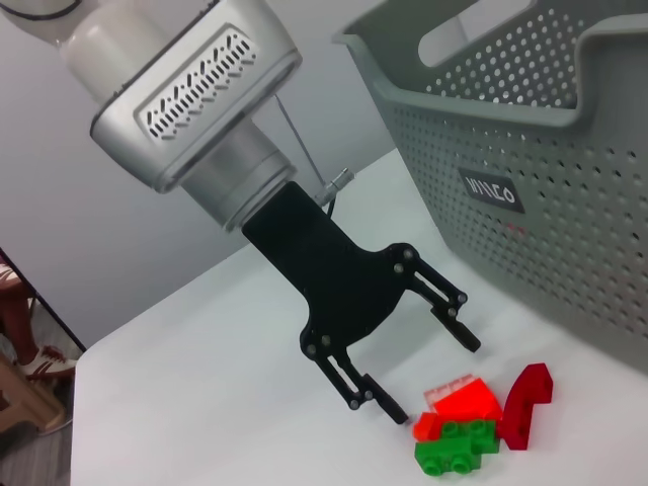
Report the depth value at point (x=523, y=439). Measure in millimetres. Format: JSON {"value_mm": 322}
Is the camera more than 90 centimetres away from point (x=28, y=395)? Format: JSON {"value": true}
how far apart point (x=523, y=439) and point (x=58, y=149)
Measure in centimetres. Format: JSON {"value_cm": 63.8}
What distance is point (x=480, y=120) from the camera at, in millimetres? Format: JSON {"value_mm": 298}
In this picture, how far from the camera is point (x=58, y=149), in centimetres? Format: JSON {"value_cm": 74.3}
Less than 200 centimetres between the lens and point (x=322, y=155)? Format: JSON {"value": true}
